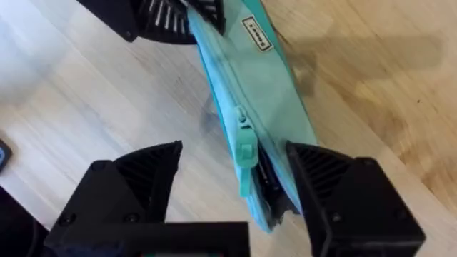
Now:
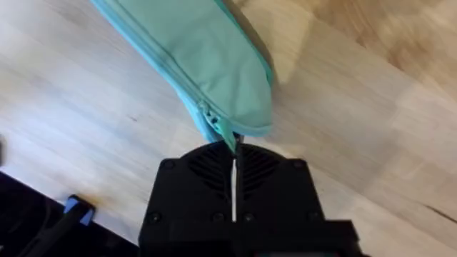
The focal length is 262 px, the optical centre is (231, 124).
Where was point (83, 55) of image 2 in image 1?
[144, 99]
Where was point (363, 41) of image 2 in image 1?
[404, 160]
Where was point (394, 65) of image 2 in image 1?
[426, 186]
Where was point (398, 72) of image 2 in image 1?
[428, 193]
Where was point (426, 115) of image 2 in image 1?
[444, 235]
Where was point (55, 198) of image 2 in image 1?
[43, 224]
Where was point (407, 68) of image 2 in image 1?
[436, 192]
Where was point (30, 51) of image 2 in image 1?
[90, 80]
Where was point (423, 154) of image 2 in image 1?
out of view
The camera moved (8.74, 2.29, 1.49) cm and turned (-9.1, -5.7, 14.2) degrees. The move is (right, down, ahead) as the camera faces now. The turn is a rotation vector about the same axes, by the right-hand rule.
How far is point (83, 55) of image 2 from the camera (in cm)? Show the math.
Match in image 1: (144, 99)
Lens distortion: small
Corrected for the turn = (144, 99) rotated by (9.1, 5.7, -14.2) degrees = (162, 77)
Shift in x = 162 − 83 = 79 px
Pixels from centre = 162 − 231 = -69 px
Depth = (focal length × move right − pixels from centre × move ahead) / shift = (262 × 8.74 − (-69) × 1.49) / 79 = (2289.88 − (-102.81)) / 79 = 2392.69 / 79 = 30.3 cm
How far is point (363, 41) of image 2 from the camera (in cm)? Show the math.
Match in image 1: (404, 160)
Lens distortion: small
Corrected for the turn = (404, 160) rotated by (9.1, 5.7, -14.2) degrees = (443, 69)
Shift in x = 443 − 363 = 80 px
Pixels from centre = 443 − 231 = 212 px
Depth = (focal length × move right − pixels from centre × move ahead) / shift = (262 × 8.74 − 212 × 1.49) / 80 = (2289.88 − 315.88) / 80 = 1974 / 80 = 24.7 cm
